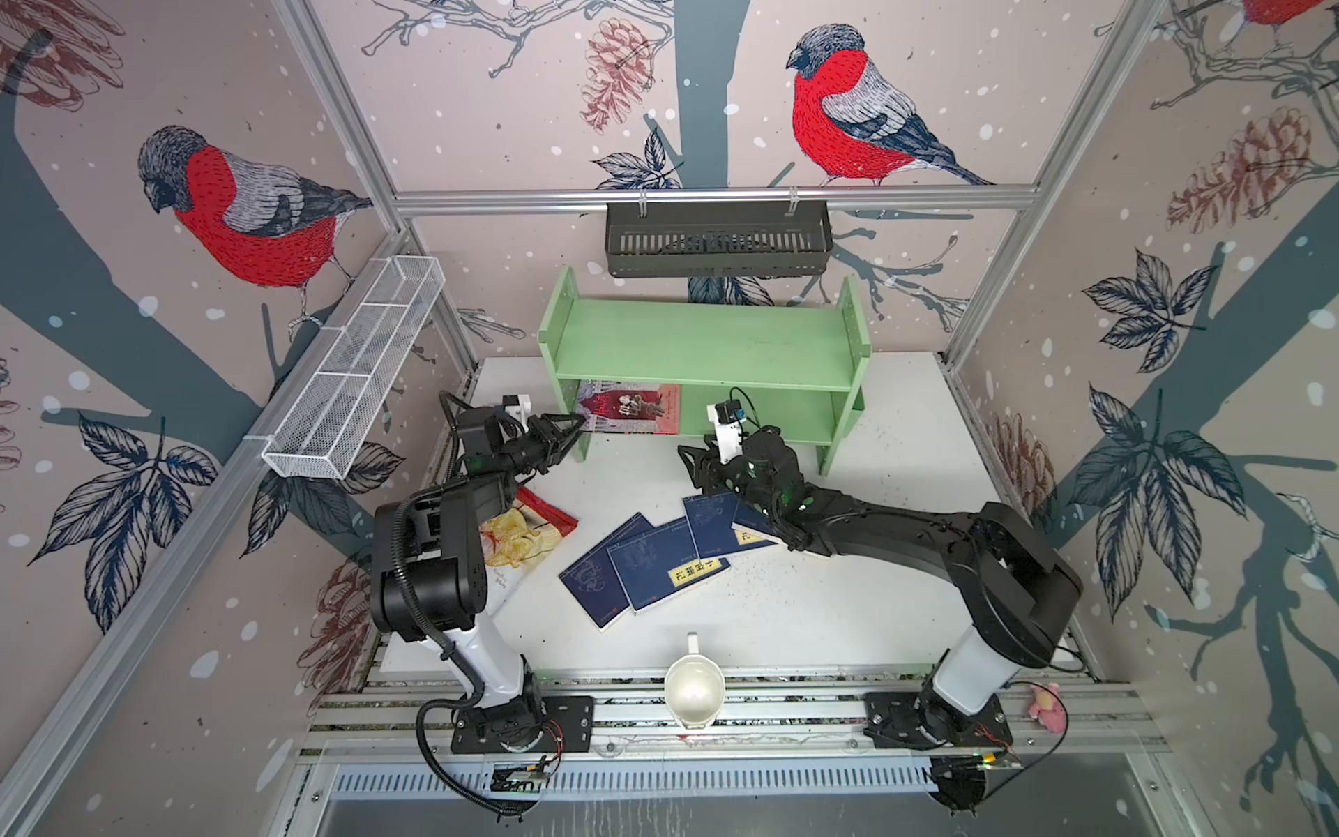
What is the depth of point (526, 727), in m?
0.682
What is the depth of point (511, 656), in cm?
65.0
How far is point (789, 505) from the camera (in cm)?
67.0
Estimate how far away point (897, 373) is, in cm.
120.3
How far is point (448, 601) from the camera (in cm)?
47.9
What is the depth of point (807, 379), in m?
0.815
